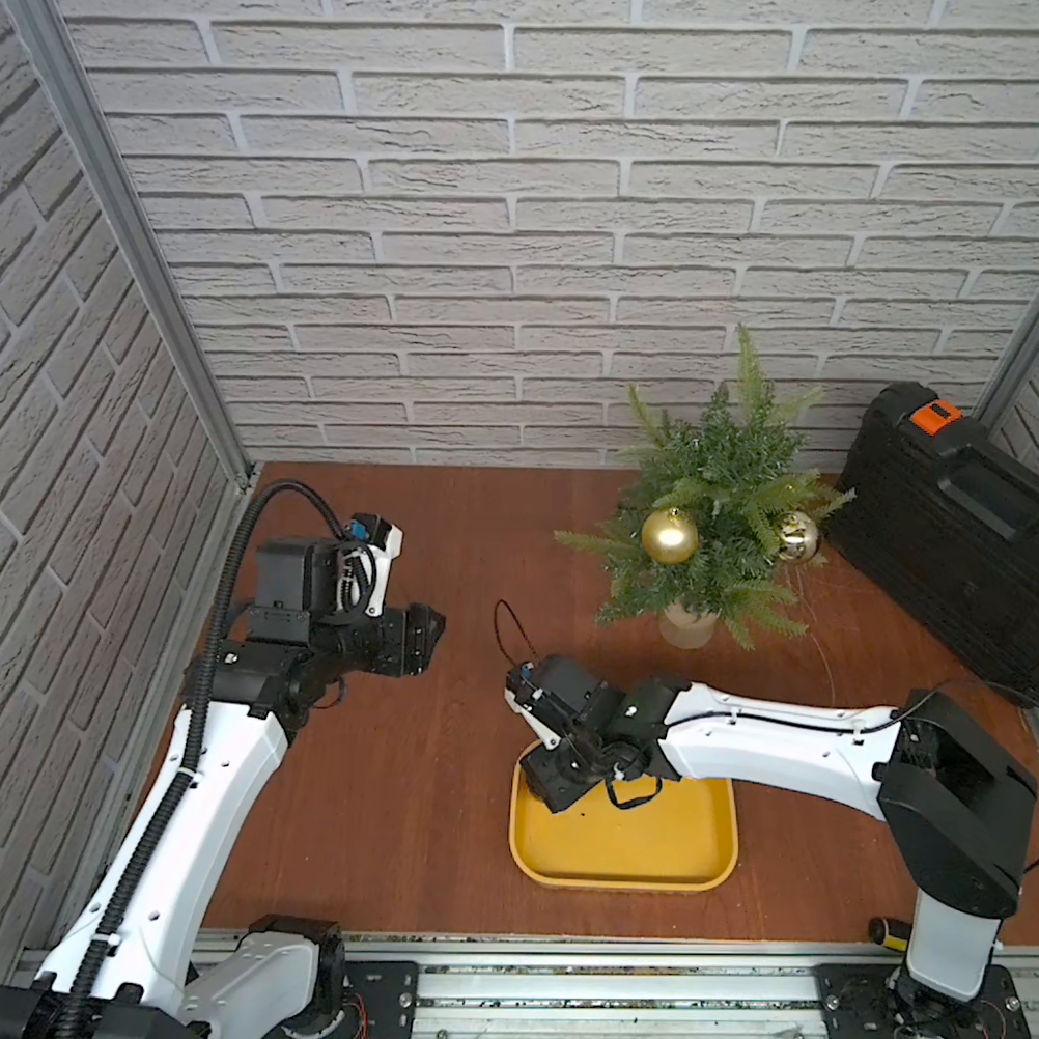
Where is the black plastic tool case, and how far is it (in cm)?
(1021, 581), 86.3 cm
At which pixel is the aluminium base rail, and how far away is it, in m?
(390, 1003), 0.751 m
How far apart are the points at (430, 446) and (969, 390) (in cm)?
85.0
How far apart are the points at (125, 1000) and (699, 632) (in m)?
0.74
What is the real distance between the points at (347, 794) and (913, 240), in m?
0.99
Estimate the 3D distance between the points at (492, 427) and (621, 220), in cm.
39.0
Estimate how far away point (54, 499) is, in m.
0.81
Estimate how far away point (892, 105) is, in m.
0.84
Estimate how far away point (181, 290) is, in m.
1.02
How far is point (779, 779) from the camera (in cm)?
54.2
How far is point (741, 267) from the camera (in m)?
1.00
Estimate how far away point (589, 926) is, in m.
0.81
